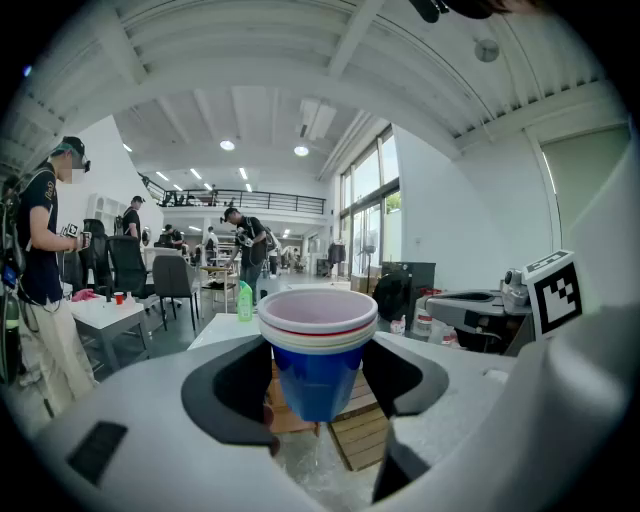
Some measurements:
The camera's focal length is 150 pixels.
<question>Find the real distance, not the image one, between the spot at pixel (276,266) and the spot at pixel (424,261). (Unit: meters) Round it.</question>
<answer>4.6 metres</answer>
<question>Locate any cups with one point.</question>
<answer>(318,344)</answer>
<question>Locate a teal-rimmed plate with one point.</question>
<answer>No teal-rimmed plate in view, so I can't say.</answer>
